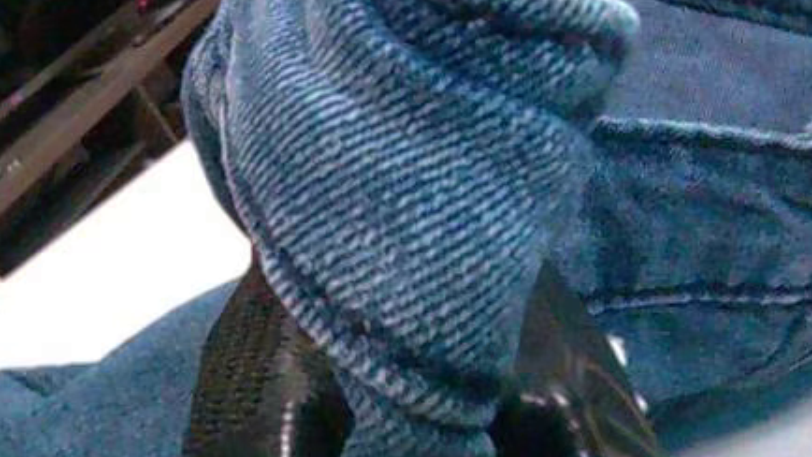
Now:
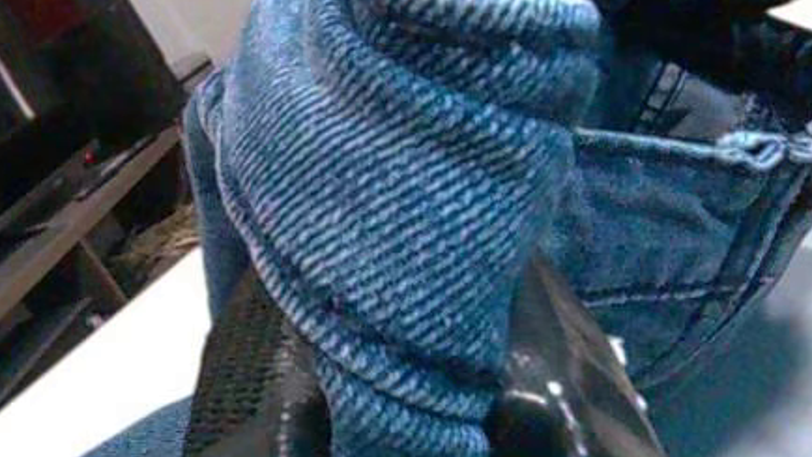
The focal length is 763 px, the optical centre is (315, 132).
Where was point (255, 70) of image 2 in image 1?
moved
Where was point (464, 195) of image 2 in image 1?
moved
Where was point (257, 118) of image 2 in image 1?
moved
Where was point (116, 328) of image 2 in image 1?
[171, 168]
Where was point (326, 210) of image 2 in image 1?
moved
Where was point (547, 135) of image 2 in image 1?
on the gripper
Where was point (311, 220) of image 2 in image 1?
moved
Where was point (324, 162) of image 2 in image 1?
moved
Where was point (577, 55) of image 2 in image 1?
on the gripper
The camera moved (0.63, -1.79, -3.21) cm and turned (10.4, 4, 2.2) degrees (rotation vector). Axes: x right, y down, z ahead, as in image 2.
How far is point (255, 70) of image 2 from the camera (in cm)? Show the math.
Match in image 1: it moved, so can't triangulate
Estimated depth ~ 7.2 cm
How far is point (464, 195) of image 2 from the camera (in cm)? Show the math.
Match in image 1: it moved, so can't triangulate
Estimated depth ~ 5.8 cm
